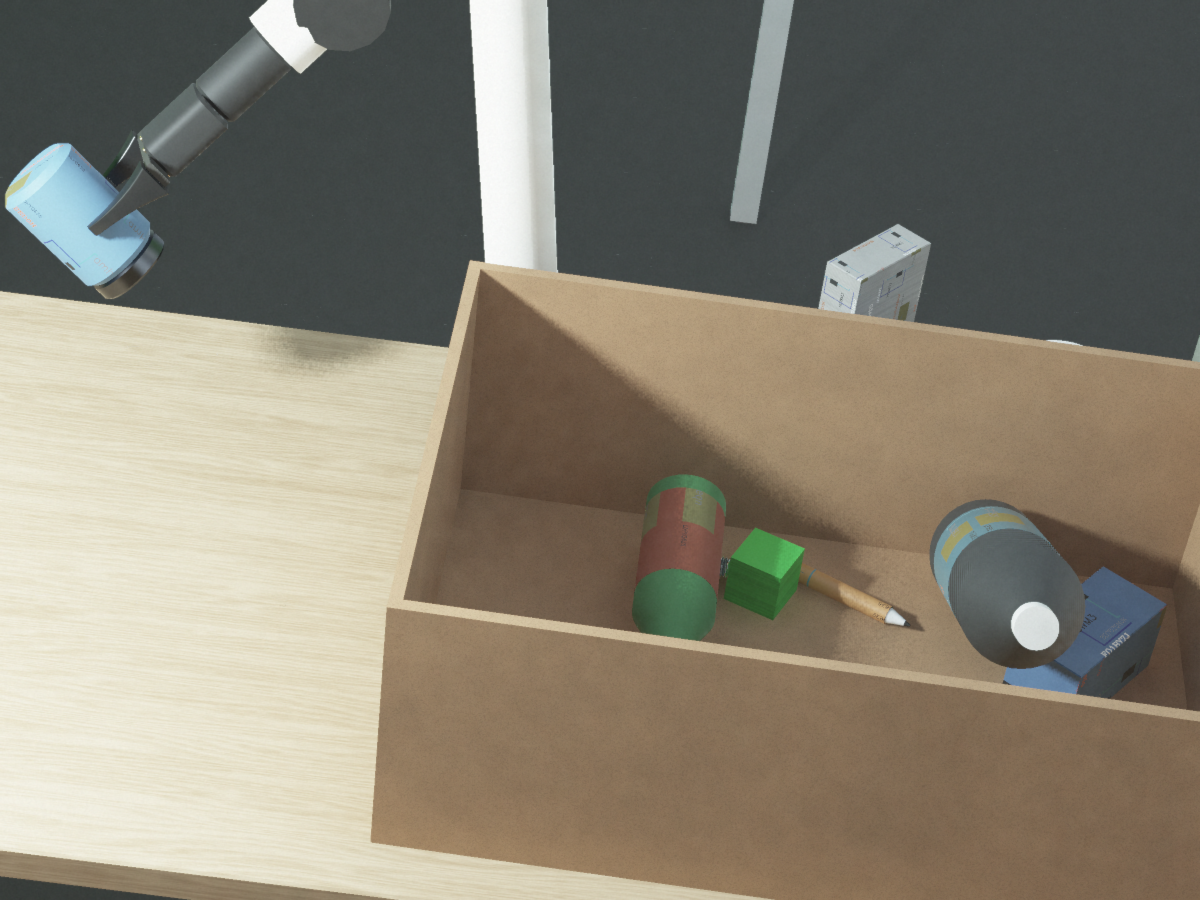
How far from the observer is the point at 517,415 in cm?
203.6

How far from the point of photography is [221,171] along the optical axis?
401.9cm

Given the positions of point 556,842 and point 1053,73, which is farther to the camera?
point 1053,73

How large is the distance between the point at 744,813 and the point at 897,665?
0.29 meters

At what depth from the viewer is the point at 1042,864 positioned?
1.73 metres

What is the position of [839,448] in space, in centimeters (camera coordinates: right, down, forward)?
(18.8, -0.1, 202.6)

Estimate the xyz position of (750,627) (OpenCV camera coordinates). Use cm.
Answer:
(11.6, 13.7, 199.2)

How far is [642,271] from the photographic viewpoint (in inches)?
154.45

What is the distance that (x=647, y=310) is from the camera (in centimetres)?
196.2

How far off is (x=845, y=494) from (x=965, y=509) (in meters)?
0.10

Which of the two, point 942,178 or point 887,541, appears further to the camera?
point 942,178

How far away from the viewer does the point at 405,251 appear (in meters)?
3.90

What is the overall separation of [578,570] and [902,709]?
0.43 meters

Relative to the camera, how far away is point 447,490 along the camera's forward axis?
6.339 ft

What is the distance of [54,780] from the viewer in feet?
5.90

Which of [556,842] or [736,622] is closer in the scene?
[556,842]

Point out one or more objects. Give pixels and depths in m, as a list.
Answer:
- cube (764, 573): 1.980 m

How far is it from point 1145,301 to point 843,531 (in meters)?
2.05
